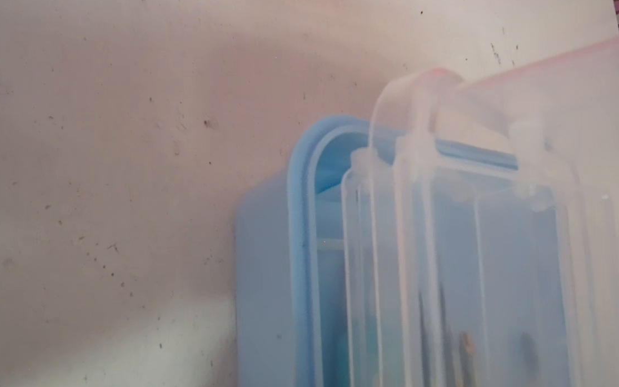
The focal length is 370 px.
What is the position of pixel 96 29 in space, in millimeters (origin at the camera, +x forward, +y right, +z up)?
(154, -85, 60)

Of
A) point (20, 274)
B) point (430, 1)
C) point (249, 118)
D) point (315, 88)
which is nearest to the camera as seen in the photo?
point (20, 274)

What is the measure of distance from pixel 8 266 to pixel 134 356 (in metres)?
0.05

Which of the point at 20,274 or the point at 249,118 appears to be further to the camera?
the point at 249,118

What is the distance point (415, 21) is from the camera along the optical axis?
0.27 m

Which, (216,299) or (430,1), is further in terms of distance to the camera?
(430,1)

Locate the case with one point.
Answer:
[265, 274]

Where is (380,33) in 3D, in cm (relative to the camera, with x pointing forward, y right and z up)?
(24.5, 4.6, 9.4)

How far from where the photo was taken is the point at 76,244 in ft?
0.45

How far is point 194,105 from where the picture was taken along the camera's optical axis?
17.0 cm

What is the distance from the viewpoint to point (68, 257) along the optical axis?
0.439ft

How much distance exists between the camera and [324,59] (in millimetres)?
216

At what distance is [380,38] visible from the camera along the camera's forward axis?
0.24 metres

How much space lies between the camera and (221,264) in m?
0.16

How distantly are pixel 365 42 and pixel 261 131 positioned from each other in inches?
3.81

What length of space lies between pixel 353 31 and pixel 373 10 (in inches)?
1.04

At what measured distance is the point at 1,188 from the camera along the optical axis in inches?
5.04

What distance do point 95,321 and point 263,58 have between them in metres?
0.14
